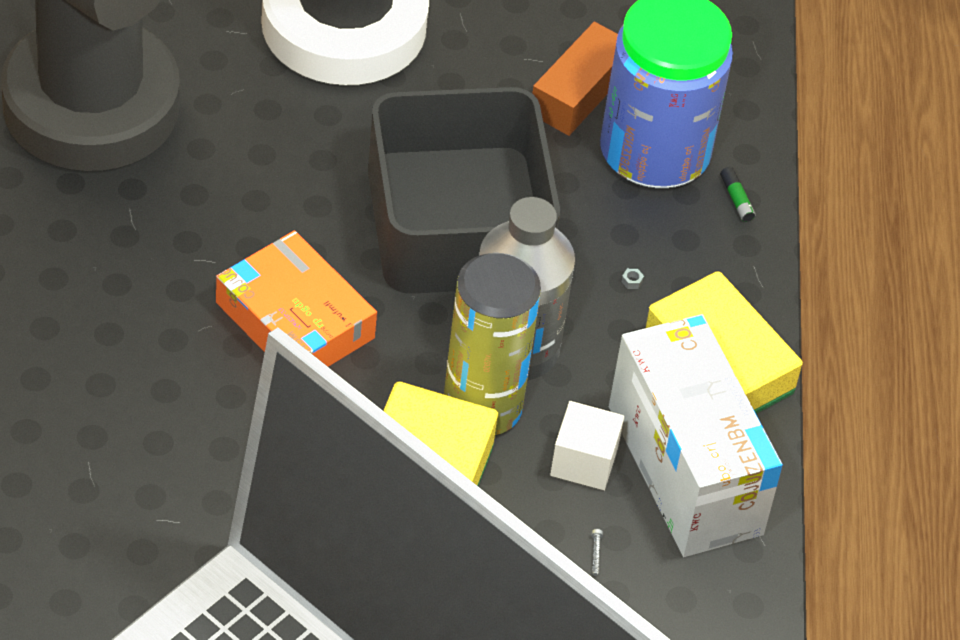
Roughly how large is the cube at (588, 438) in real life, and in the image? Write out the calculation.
True size ≈ 5.0 cm
Opposite edges: (576, 482), (596, 409)
Size in the image = √((596 − 576)² + (482 − 409)²) = 76 px
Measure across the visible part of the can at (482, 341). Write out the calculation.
True size ≈ 5.2 cm
Opposite edges: (451, 337), (531, 349)
Size in the image = √((531 − 451)² + (349 − 337)²) = 81 px
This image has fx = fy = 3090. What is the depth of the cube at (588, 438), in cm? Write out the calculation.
Depth = focal length × true size / size in the image = 3090 × 5.0 / 76 = 203.3 cm
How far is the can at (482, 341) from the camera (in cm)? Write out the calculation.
Depth = focal length × true size / size in the image = 3090 × 5.2 / 81 = 198.4 cm
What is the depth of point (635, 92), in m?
2.115
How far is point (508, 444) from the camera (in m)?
2.034
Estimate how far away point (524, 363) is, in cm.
198.7
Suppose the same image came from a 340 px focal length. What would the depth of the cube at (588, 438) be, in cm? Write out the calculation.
Depth = focal length × true size / size in the image = 340 × 5.0 / 76 = 22.4 cm
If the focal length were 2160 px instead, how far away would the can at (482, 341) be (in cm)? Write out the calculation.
Depth = focal length × true size / size in the image = 2160 × 5.2 / 81 = 138.7 cm
